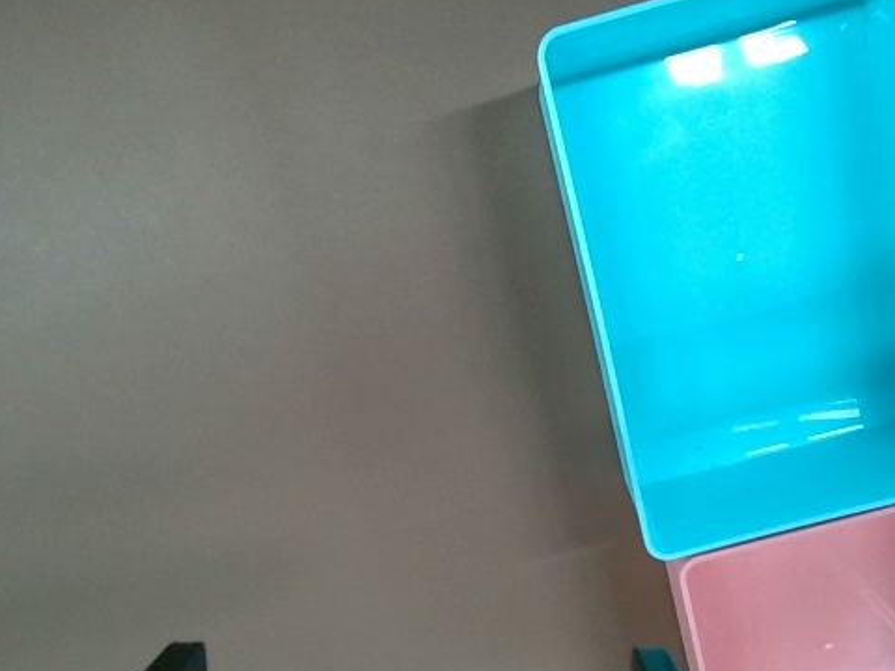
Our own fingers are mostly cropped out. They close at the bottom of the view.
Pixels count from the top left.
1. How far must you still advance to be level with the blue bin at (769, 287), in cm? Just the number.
36.1
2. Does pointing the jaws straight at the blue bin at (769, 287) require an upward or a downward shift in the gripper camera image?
up
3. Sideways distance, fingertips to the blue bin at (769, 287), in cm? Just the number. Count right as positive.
22.6
